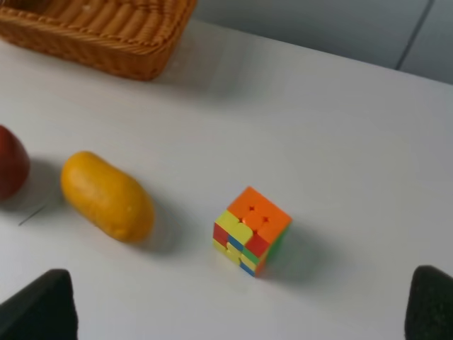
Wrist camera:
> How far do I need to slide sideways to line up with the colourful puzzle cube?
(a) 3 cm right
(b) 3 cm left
a
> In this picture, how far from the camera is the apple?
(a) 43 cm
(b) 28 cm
a
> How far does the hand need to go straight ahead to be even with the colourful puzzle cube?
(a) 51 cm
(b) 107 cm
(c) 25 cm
c
